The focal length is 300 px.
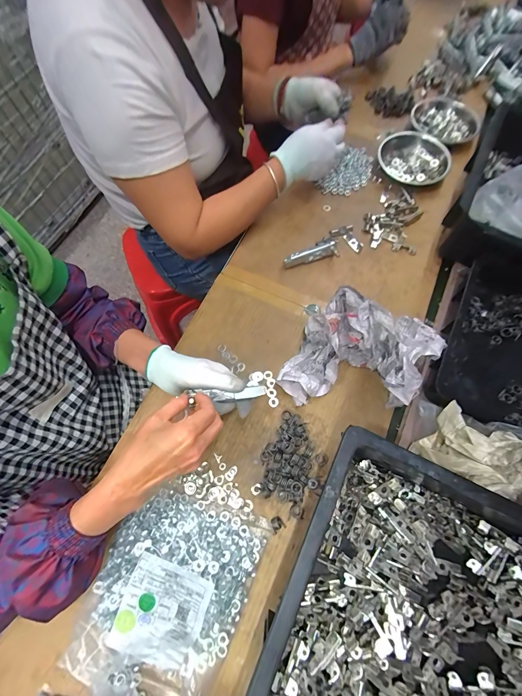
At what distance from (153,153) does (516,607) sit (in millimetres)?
717

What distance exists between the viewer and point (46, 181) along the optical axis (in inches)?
45.46

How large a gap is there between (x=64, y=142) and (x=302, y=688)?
5.363 ft

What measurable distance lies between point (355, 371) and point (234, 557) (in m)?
0.310

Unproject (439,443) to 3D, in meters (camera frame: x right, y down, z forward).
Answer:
(0.232, 0.125, 0.385)

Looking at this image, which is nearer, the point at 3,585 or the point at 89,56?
the point at 3,585

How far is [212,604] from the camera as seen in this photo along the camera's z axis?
1.161 feet

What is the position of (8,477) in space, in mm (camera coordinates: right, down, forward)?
(-315, 161, 367)

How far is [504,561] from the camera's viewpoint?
35.7 cm

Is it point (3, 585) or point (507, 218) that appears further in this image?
point (507, 218)

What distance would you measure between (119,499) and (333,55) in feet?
3.403

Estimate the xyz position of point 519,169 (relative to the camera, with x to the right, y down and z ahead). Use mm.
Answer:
(471, -325, 537)

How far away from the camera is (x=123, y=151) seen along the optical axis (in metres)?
0.397

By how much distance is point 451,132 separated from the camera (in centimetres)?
67.1

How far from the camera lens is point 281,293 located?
1.728 ft

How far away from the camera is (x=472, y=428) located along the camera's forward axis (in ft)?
1.213

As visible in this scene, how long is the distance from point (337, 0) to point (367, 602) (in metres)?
1.169

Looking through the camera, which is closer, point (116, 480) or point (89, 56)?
point (116, 480)

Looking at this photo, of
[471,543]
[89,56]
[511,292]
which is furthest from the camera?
[511,292]

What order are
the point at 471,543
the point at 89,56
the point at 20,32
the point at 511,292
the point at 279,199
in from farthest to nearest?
the point at 20,32 > the point at 279,199 > the point at 511,292 > the point at 471,543 > the point at 89,56

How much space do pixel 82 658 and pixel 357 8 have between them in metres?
1.275

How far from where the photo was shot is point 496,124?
59.9 centimetres

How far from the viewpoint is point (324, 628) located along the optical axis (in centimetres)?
33.4
